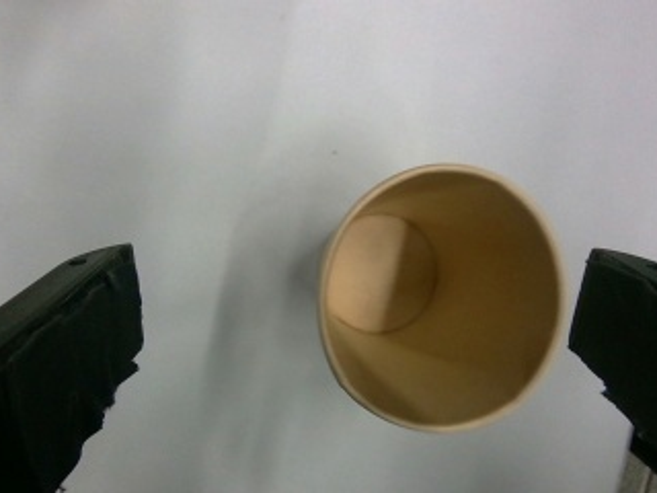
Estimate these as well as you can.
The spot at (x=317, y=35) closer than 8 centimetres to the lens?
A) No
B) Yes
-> A) No
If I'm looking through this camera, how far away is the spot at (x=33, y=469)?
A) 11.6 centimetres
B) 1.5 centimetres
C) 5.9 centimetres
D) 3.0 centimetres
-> C) 5.9 centimetres
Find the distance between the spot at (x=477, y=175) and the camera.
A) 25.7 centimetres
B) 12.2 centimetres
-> B) 12.2 centimetres
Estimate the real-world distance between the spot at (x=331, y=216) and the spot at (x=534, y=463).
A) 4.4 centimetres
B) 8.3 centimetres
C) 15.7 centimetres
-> C) 15.7 centimetres
